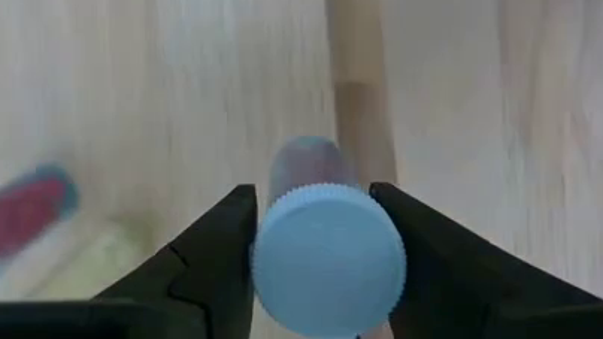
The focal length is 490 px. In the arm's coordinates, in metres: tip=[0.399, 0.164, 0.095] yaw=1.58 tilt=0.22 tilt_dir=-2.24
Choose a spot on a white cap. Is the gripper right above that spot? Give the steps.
White cap: pixel (327, 250)
Going straight down, the gripper lands at: (312, 207)
Gap right in the picture ≈ 0.005 m
Gap up in the picture ≈ 0.006 m (measured parallel to the ground, though from here the point appears below the landing spot)
Picture right, in the arm's axes = (cos(yaw), sin(yaw)) = (cos(1.58), sin(1.58)) = (-0.009, 1.000)
Picture up, in the arm's axes = (-sin(yaw), cos(yaw)) = (-1.000, -0.009)
Move = gap right × picture right + gap up × picture up = 0.005 × (-0.009, 1.000) + 0.006 × (-1.000, -0.009) = (-0.006, 0.005) m
Target = tip + move = (0.399, 0.164) + (-0.006, 0.005) = (0.393, 0.169) m
Distance to move = √((-0.006)² + 0.005²) = 0.008 m
Lined up (within 0.02 m)? 0.008 < 0.02, so yes
